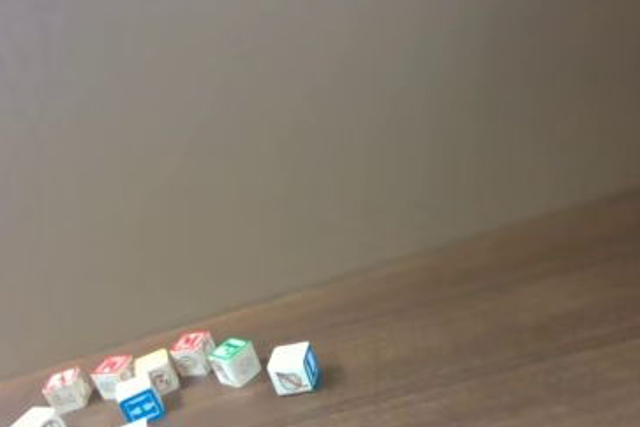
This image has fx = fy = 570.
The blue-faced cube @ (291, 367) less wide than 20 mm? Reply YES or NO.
NO
